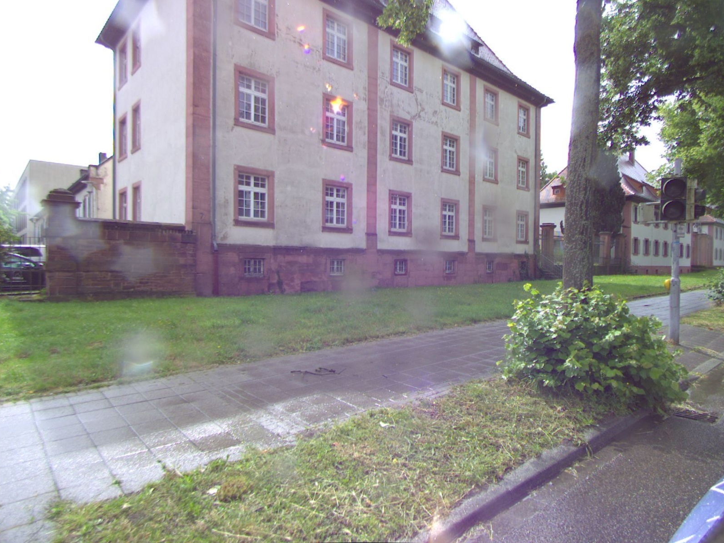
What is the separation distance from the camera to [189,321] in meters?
8.31

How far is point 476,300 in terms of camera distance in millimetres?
13319

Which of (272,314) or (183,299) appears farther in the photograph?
(183,299)

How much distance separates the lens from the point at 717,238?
64440mm

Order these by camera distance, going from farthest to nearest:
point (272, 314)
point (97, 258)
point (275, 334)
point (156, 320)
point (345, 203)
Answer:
point (345, 203) → point (97, 258) → point (272, 314) → point (156, 320) → point (275, 334)

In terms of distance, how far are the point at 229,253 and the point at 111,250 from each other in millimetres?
3583

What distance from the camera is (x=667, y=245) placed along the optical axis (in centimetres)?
4821

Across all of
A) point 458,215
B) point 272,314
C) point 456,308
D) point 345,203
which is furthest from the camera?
point 458,215

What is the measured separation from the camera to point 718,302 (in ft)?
44.3

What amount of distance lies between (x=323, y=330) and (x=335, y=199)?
443 inches

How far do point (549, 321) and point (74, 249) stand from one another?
12.3 metres

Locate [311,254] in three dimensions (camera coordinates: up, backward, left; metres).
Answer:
(0.65, -17.50, 1.96)

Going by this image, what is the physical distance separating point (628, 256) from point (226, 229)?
39.3 metres

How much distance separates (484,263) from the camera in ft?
83.3

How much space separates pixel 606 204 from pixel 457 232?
22460 mm

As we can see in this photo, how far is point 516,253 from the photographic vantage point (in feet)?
90.6

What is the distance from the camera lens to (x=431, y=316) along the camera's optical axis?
9.73 meters

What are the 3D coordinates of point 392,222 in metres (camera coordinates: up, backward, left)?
(2.48, -23.55, -1.61)

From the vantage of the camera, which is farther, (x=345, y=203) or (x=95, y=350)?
(x=345, y=203)

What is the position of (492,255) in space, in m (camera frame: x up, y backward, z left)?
(0.86, -25.93, -7.59)

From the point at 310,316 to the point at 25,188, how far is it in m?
69.9

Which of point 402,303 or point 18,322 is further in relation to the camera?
point 402,303

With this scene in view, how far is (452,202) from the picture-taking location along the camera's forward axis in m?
23.6
